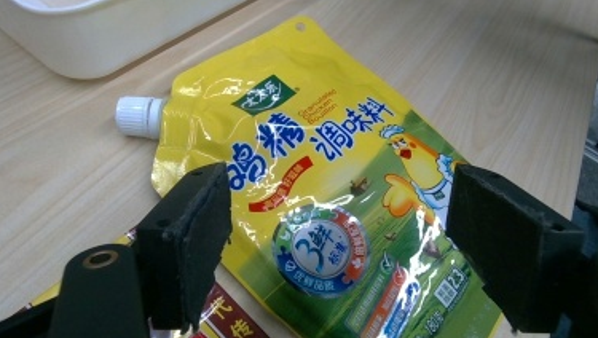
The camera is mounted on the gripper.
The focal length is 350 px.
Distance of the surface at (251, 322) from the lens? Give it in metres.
0.126 m
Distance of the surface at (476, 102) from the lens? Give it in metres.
0.249 m
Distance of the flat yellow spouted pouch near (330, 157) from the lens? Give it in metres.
0.173 m
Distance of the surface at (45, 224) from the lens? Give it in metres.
0.154 m
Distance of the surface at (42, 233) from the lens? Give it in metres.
0.152 m
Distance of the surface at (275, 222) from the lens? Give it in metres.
0.157 m
